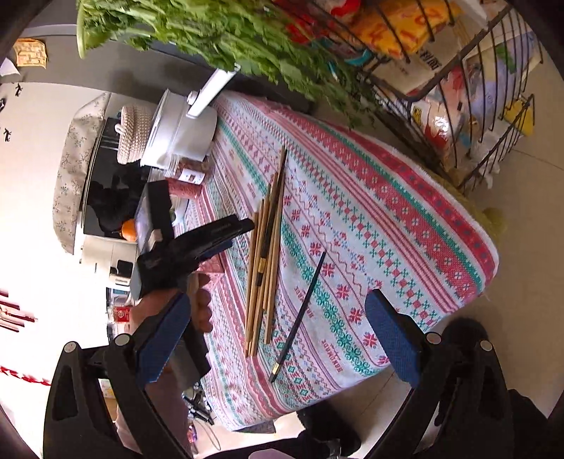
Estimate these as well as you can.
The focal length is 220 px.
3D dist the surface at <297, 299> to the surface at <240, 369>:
19.9 centimetres
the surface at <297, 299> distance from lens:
24.7 centimetres
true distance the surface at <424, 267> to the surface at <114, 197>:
89.3 centimetres
